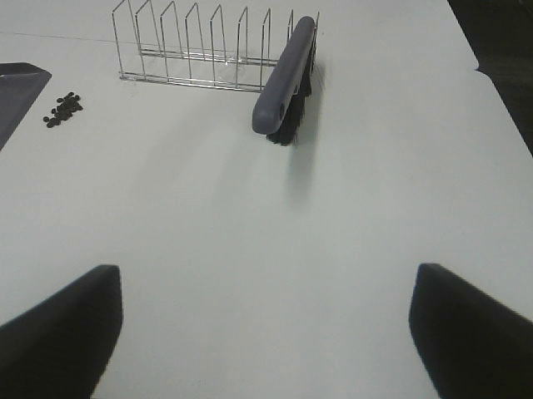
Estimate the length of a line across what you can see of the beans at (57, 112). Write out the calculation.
Physical span ≈ 6.3 cm
Edge pixels: (45, 121), (80, 97)
Span in pixels = √((80 - 45)² + (121 - 97)²) = 42 px
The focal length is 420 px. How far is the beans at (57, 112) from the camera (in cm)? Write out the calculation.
Distance from the camera = focal length × physical span / span in pixels = 420 × 6.3 / 42 = 63.0 cm
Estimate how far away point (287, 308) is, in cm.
39.8
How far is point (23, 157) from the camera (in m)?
0.528
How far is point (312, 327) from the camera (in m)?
0.386
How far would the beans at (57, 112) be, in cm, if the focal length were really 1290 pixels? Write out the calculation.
Distance from the camera = focal length × physical span / span in pixels = 1290 × 6.3 / 42 = 193.5 cm
